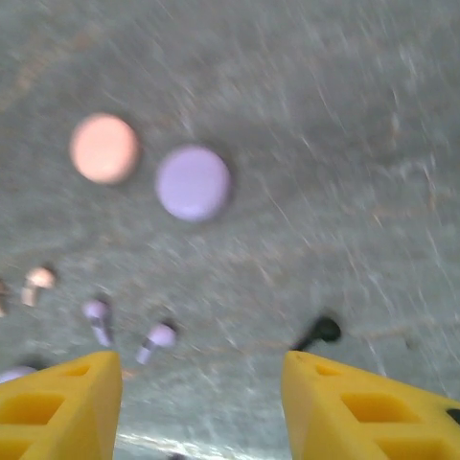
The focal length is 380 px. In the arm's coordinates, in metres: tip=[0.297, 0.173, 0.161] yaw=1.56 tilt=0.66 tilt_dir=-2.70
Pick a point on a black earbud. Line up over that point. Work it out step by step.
Black earbud: pixel (321, 333)
Spot straight below the gripper: (279, 313)
Error right in the image: about 0.025 m
Error up in the image: about -0.011 m
Image right, in the arm's axes = (cos(yaw), sin(yaw)) = (cos(1.56), sin(1.56)) = (0.011, 1.000)
Image up, in the arm's axes = (-sin(yaw), cos(yaw)) = (-1.000, 0.011)
Move = error right * image right + error up * image up = 0.025 * (0.011, 1.000) + (-0.011) * (-1.000, 0.011) = (0.011, 0.025) m
Goal = tip + move = (0.297, 0.173) + (0.011, 0.025) = (0.308, 0.198) m
Length of the move = sqrt(0.011^2 + 0.025^2) = 0.027 m
Lined up already (within 0.02 m)? 0.027 >= 0.02, so no
